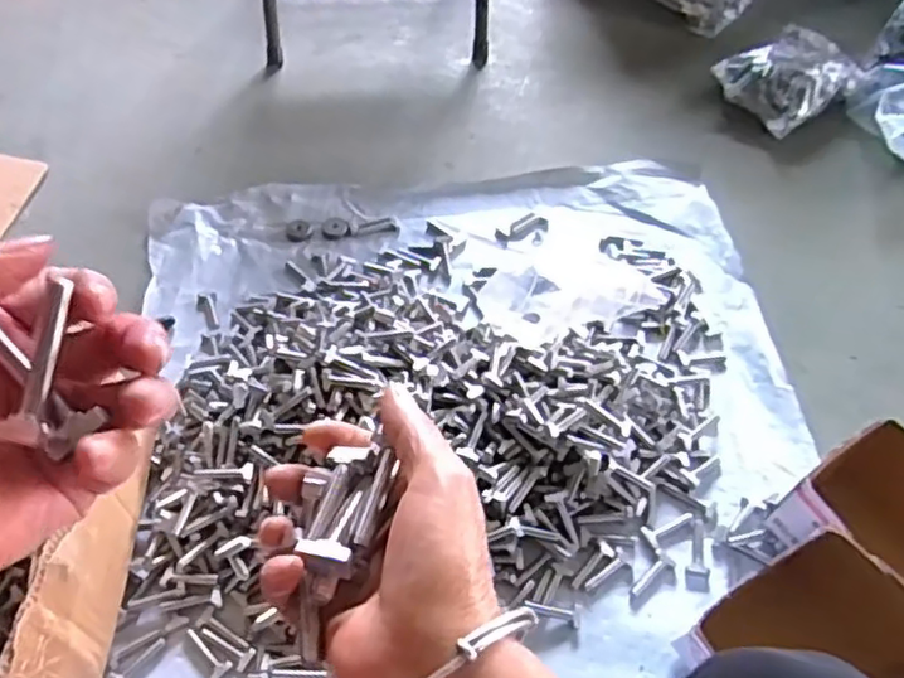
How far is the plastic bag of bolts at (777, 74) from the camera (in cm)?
108.7
